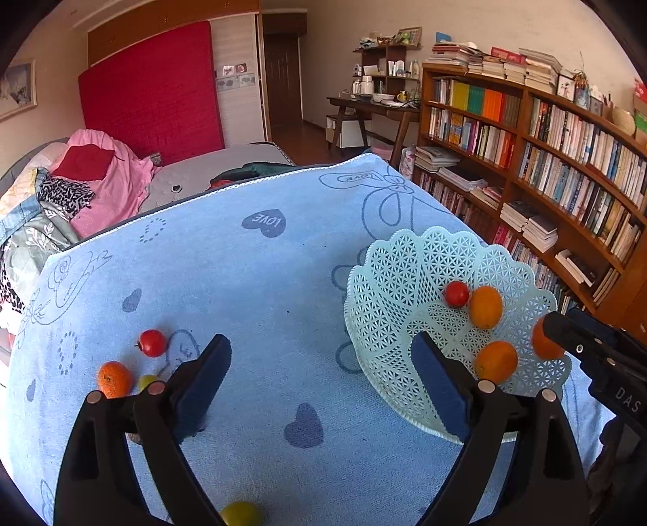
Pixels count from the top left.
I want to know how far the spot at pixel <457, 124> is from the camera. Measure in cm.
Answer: Roughly 124.6 centimeters
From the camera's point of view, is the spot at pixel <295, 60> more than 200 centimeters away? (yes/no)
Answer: Yes
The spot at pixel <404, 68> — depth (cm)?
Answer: Roughly 151.6 centimeters
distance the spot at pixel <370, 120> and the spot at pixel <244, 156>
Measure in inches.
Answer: Roughly 63.5 inches
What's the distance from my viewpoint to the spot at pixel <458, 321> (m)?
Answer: Roughly 0.218 meters
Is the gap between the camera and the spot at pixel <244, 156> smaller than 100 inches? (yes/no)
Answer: Yes
